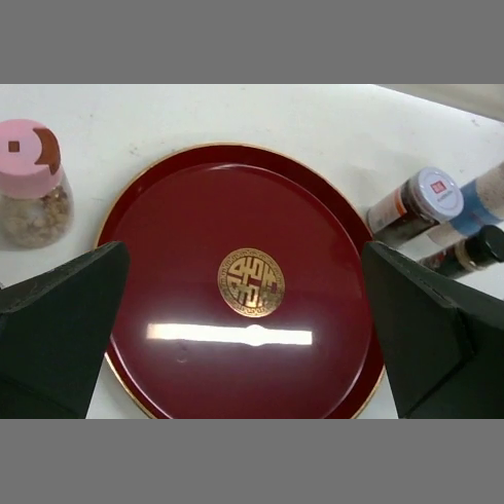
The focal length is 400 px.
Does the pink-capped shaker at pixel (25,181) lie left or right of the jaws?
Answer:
left
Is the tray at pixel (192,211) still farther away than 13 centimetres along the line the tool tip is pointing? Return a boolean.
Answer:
true
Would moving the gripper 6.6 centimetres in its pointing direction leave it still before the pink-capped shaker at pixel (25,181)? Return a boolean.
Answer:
true
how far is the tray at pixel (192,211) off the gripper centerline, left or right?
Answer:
6.0 centimetres left
